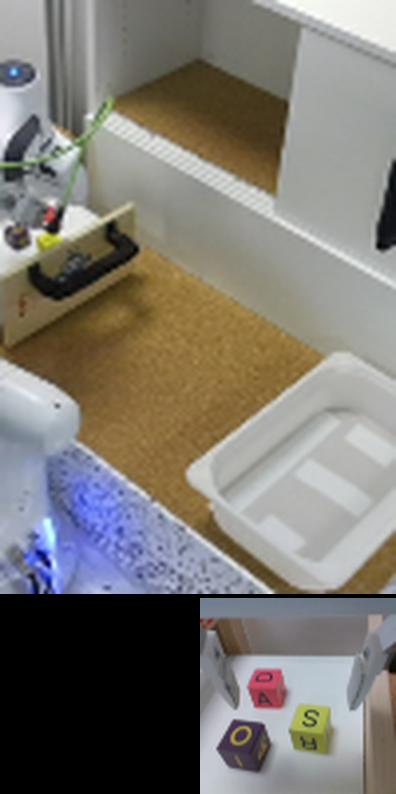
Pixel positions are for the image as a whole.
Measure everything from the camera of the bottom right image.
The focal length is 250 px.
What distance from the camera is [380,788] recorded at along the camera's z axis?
0.152m

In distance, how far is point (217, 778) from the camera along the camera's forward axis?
0.242 m

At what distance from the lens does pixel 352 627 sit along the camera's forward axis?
0.354 m

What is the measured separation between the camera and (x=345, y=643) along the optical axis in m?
0.371

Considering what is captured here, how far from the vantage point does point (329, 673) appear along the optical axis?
13.18 inches

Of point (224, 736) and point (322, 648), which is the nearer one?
point (224, 736)

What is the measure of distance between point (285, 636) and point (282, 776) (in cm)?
22.1

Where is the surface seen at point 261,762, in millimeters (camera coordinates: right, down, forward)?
(-38, 65, 243)

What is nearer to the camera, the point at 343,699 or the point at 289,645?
the point at 343,699

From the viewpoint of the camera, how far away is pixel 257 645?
15.87 inches

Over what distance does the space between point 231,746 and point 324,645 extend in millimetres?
219

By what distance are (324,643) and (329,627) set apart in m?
0.027

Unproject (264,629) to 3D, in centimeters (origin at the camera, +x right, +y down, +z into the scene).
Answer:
(-5.5, -10.3, 37.7)

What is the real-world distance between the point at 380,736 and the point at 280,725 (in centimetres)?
13.2

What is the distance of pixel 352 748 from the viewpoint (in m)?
0.248

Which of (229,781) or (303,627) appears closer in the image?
(229,781)

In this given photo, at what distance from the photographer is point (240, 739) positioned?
0.228 meters
